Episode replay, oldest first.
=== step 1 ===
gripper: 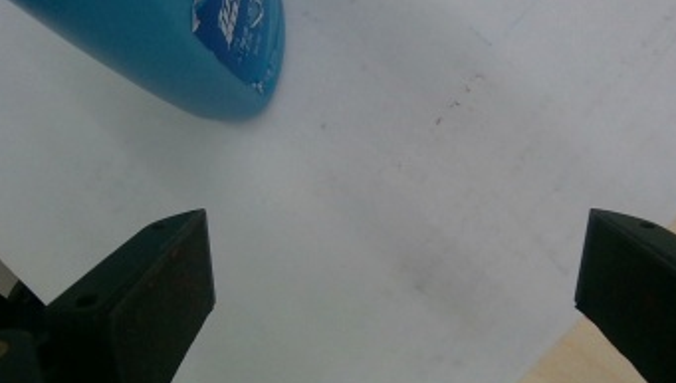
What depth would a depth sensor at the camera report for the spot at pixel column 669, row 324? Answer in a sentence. The camera is separated from the spot at pixel column 669, row 324 by 69 mm.
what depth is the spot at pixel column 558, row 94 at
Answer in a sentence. From the viewpoint of this photo, the spot at pixel column 558, row 94 is 207 mm away.
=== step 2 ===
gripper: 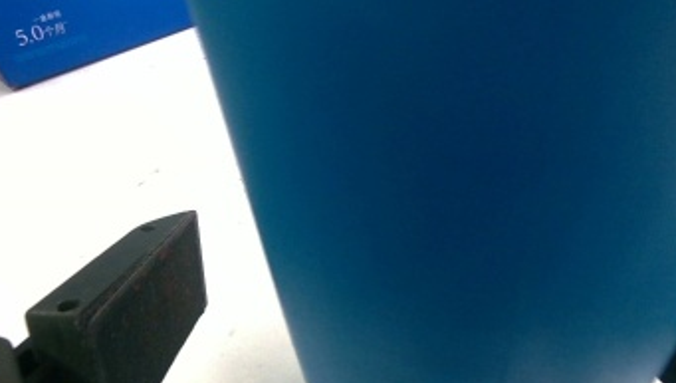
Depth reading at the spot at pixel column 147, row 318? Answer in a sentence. The distance from the camera to the spot at pixel column 147, row 318 is 73 mm.
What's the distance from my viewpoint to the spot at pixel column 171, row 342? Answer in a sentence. From where the picture was taken, the spot at pixel column 171, row 342 is about 82 mm away.
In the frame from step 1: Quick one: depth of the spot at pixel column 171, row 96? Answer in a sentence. Seen from the camera, the spot at pixel column 171, row 96 lies at a depth of 166 mm.
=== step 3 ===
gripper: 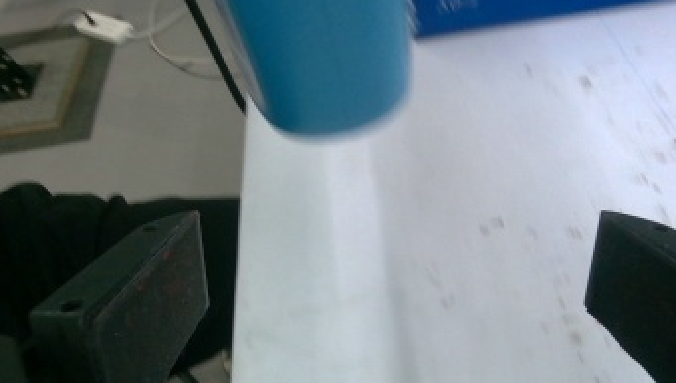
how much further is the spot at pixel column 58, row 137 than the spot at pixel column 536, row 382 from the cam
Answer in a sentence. In this image, the spot at pixel column 58, row 137 is behind the spot at pixel column 536, row 382 by roughly 1182 mm.
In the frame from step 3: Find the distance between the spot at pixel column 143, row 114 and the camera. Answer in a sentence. The z-distance from the camera to the spot at pixel column 143, row 114 is 1400 mm.
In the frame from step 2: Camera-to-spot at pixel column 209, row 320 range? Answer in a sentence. The depth of the spot at pixel column 209, row 320 is 145 mm.
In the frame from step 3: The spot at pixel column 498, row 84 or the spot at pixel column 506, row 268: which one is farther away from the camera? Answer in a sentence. Of the spot at pixel column 498, row 84 and the spot at pixel column 506, row 268, the one with the larger depth is the spot at pixel column 498, row 84.
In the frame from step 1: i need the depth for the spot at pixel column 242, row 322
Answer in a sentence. Relative to the camera, the spot at pixel column 242, row 322 sits at a depth of 217 mm.
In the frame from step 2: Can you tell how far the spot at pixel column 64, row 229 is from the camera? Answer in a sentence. The spot at pixel column 64, row 229 has a depth from the camera of 192 mm.
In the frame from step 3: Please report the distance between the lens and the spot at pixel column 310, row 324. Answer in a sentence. The depth at the spot at pixel column 310, row 324 is 244 mm.
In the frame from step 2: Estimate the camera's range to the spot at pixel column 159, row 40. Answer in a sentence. From where the picture was taken, the spot at pixel column 159, row 40 is about 372 mm away.
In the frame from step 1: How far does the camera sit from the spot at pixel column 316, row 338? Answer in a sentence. The range from the camera to the spot at pixel column 316, row 338 is 213 mm.
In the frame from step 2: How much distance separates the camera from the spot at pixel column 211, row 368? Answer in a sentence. Relative to the camera, the spot at pixel column 211, row 368 sits at a depth of 131 mm.
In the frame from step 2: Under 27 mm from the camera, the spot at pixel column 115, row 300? No.
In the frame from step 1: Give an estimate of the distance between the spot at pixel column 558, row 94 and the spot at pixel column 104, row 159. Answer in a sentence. The direct distance between the spot at pixel column 558, row 94 and the spot at pixel column 104, row 159 works out to 231 mm.
